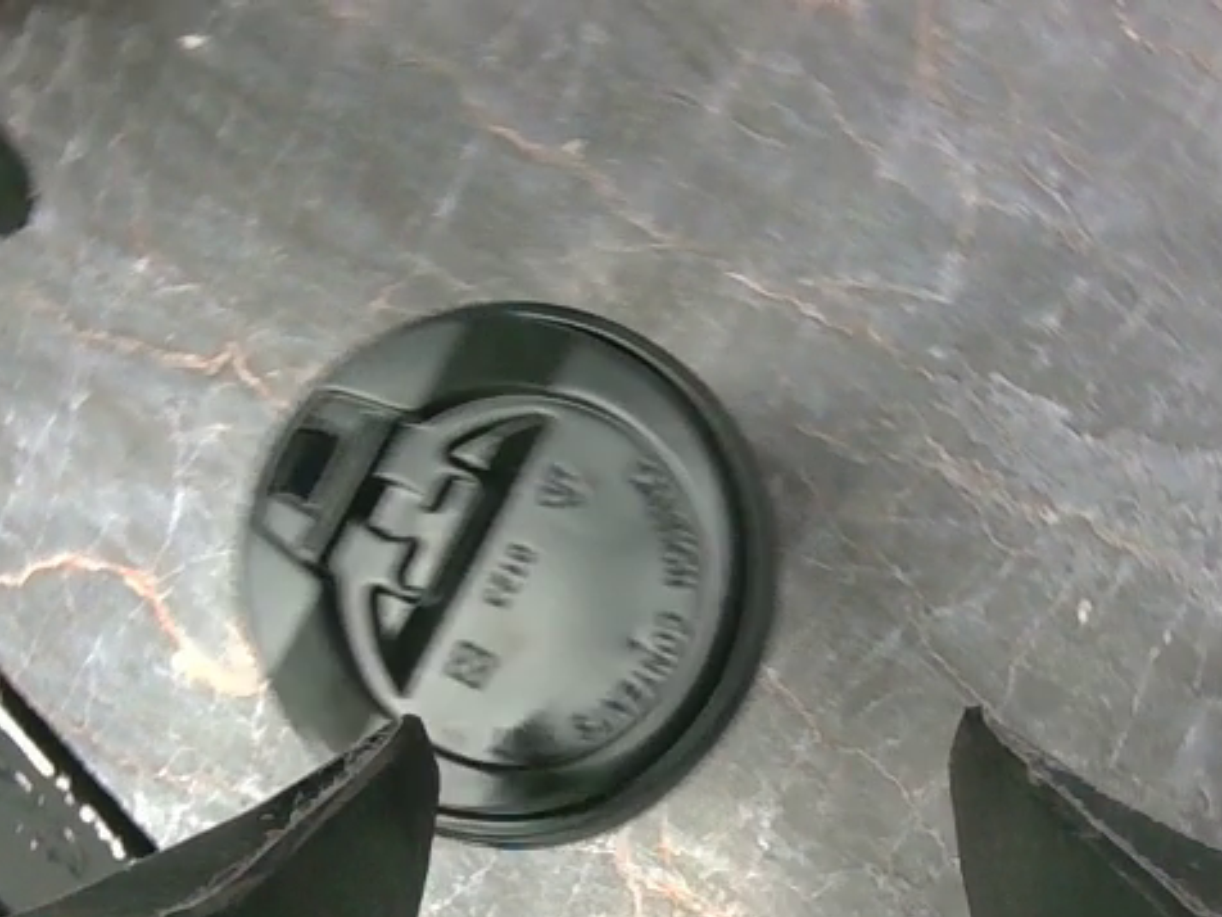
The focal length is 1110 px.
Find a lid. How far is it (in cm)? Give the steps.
Position in the image: (507, 579)
Edge pixels: (298, 412), (730, 716)
Size in the image = sqrt((730 - 298)**2 + (716 - 412)**2) = 528 px
Physical size ~ 8.4 cm
Distance = focal length * physical size / size in the image = 1110 * 8.4 / 528 = 17.7 cm
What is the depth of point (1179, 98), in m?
0.255
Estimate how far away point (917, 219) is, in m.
0.265
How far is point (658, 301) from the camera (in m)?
0.275
